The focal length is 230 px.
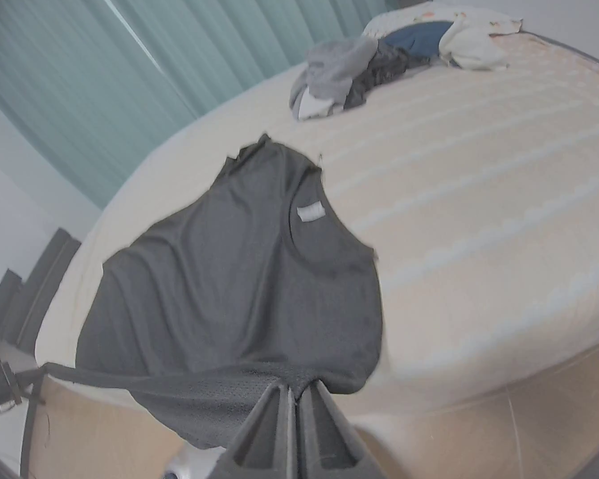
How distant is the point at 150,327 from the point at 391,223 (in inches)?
13.56

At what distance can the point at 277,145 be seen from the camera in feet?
1.45

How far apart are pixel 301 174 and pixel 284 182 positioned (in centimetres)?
3.0

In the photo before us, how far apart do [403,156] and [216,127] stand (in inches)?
32.48

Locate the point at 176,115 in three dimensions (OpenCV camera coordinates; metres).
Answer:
(-0.936, -0.974, 1.540)

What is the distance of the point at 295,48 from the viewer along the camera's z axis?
1279 millimetres

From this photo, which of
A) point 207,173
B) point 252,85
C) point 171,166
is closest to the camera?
point 207,173

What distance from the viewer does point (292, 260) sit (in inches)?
10.21

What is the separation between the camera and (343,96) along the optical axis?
422 millimetres

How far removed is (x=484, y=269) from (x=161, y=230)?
54.0 centimetres

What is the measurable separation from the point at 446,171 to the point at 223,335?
31.6cm

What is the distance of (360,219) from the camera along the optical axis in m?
0.26

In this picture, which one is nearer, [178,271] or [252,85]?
[178,271]

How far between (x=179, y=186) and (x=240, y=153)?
0.23 m

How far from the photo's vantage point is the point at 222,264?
0.30 meters

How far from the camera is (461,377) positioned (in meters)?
0.14

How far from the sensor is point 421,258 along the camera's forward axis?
0.642 feet

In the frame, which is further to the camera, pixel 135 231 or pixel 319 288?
pixel 135 231

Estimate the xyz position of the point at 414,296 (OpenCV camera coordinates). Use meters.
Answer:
(0.097, 0.047, 0.179)

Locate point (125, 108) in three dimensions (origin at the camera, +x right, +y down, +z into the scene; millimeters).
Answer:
(-1361, -1075, 1416)

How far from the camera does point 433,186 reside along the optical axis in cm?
24.1

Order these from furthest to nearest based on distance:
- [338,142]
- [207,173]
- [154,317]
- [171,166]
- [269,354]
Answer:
[171,166] > [207,173] > [338,142] > [154,317] > [269,354]

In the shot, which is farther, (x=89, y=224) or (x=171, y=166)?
(x=89, y=224)
